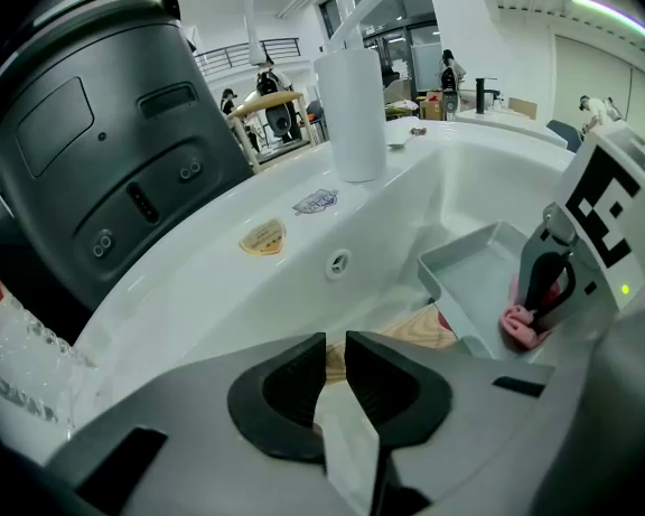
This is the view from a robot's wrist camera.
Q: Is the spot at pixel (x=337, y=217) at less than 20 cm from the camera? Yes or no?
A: Yes
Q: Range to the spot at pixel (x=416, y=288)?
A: The spot at pixel (x=416, y=288) sits about 21.8 cm away.
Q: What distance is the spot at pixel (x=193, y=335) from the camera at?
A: Depth: 8.9 cm.
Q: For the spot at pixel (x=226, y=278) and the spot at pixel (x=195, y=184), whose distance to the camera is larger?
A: The spot at pixel (x=195, y=184) is the farther one.
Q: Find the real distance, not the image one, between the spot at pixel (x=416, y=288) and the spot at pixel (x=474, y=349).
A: Just about 11.7 cm.
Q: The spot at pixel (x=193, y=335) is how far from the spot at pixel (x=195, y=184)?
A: It comes to 36.1 cm.
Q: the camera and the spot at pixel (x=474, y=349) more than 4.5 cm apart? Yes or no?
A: Yes
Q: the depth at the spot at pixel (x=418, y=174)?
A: 16.4 cm or so.
